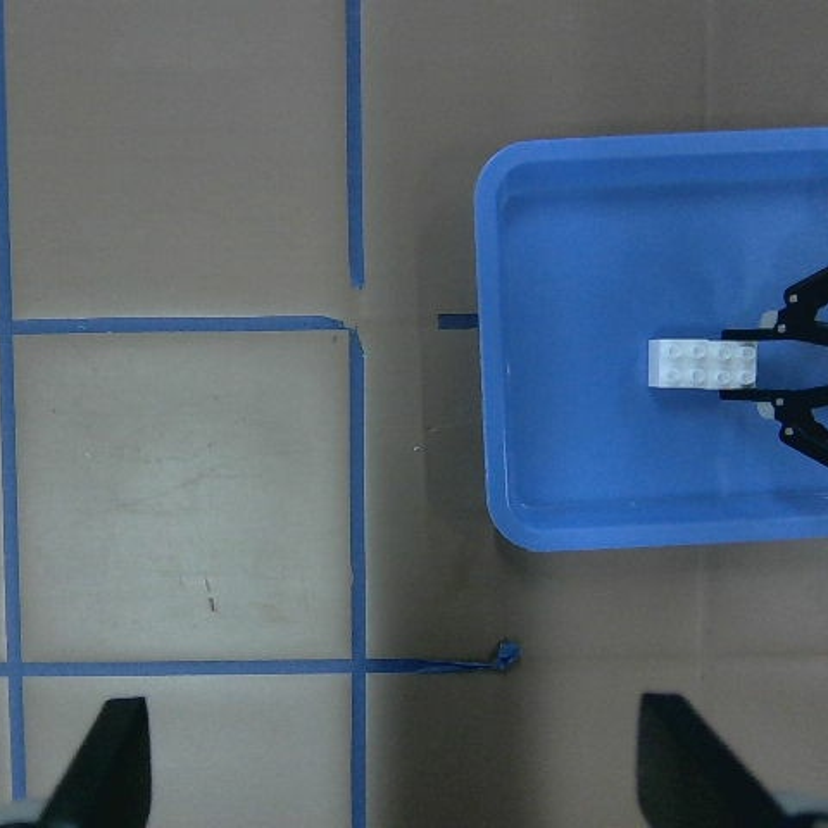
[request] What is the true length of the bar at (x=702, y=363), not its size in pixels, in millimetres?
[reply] 68 millimetres.
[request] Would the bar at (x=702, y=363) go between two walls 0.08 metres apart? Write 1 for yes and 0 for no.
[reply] 1
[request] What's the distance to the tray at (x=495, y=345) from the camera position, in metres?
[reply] 0.52 metres.
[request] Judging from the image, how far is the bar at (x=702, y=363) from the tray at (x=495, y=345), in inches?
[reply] 5 inches.
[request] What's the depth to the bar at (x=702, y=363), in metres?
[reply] 0.53 metres.
